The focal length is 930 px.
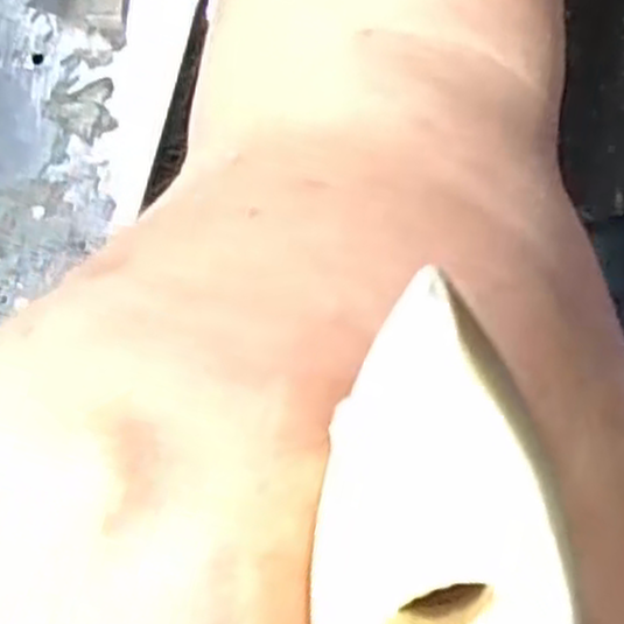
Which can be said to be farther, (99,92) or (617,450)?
(99,92)

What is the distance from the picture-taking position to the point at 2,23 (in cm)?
40.5

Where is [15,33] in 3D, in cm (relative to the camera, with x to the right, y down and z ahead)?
(-12.5, -11.6, 40.4)

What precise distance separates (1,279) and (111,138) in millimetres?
74

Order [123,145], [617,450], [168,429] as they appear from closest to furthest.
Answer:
[168,429] < [617,450] < [123,145]

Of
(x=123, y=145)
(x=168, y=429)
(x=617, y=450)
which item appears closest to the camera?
(x=168, y=429)

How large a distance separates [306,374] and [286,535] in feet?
0.041

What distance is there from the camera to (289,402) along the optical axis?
67 mm

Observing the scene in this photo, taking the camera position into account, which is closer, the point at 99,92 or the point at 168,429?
the point at 168,429

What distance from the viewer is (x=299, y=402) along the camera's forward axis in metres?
0.068

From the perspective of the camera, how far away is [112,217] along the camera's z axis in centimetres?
37.8

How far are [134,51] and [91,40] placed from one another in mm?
20

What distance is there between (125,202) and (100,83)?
5.4cm

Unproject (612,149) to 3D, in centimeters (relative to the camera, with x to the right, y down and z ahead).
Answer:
(36.2, -19.1, 117.3)

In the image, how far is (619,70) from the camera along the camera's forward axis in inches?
47.04

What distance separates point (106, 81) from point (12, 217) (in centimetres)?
7.0

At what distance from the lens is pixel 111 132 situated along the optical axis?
389 millimetres

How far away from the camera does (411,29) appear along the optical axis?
0.124 metres

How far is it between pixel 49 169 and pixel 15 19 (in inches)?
2.82

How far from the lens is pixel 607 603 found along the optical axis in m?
0.082

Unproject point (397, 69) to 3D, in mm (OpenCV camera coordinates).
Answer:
(10, -29, 119)

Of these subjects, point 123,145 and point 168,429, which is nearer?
point 168,429

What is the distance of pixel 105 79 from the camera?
1.301 ft
